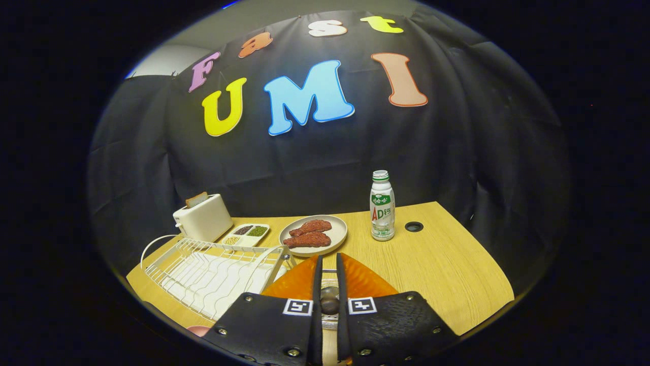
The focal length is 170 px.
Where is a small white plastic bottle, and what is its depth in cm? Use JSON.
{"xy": [381, 206], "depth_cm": 36.2}
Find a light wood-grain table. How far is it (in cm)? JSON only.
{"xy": [436, 269], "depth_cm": 24.8}
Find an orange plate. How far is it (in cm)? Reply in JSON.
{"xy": [361, 281], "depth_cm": 9.2}
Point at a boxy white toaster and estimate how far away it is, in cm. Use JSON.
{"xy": [203, 217], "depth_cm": 45.3}
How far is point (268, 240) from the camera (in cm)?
47.9
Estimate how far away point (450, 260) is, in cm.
25.7
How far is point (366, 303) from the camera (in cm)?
6.3
